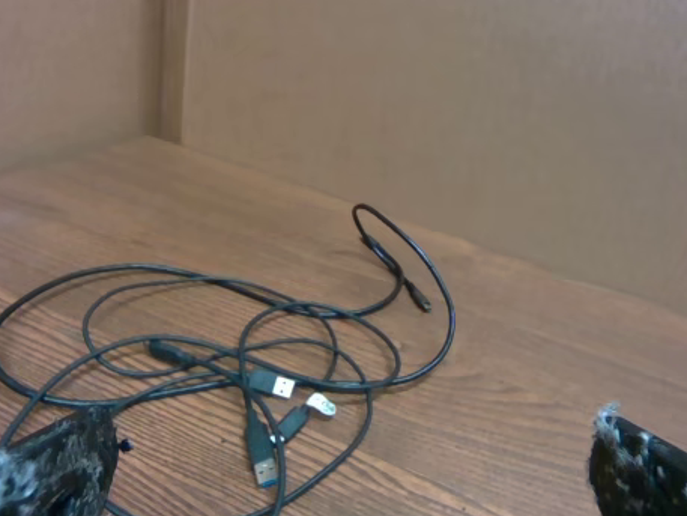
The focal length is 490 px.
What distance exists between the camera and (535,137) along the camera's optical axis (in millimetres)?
547

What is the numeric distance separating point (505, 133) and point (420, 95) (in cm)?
11.0

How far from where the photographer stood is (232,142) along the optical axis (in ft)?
2.31

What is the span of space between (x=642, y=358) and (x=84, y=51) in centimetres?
72.3

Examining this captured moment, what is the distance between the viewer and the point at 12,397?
295 mm

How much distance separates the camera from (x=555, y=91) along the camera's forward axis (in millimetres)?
522

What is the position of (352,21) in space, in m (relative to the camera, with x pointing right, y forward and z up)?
(0.011, 0.578, 0.279)

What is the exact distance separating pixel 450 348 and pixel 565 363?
0.11 m

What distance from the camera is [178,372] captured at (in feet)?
1.10

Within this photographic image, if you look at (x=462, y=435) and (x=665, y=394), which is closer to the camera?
(x=462, y=435)

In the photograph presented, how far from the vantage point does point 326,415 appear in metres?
0.33

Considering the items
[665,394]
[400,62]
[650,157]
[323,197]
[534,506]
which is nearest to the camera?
[534,506]

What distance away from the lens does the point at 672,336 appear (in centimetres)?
50.6

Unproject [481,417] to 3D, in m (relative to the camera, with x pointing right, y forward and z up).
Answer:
(0.101, 0.352, -0.116)

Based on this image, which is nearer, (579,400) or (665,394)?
(579,400)

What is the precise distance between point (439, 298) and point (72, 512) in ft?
1.40

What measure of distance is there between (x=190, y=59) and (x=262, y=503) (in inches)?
23.92

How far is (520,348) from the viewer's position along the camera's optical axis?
1.436ft

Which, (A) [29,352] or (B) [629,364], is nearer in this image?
(A) [29,352]

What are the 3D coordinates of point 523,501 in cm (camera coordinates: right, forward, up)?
(11.1, 29.4, -15.0)

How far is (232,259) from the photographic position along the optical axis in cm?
48.1

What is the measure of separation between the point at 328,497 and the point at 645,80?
49.9 cm

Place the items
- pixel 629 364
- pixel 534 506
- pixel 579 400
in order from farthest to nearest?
pixel 629 364 > pixel 579 400 > pixel 534 506
